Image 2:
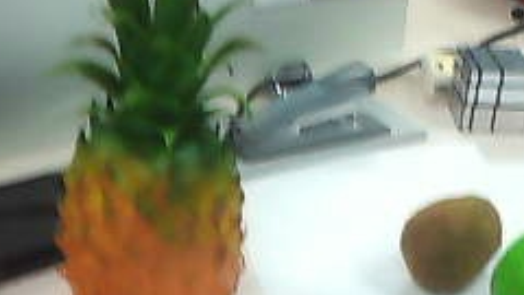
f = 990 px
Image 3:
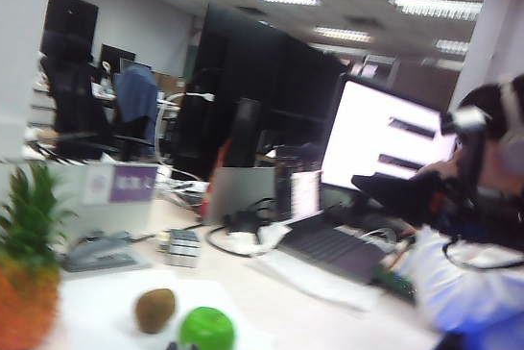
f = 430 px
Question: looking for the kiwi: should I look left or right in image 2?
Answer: Right

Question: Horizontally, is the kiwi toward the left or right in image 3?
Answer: Left

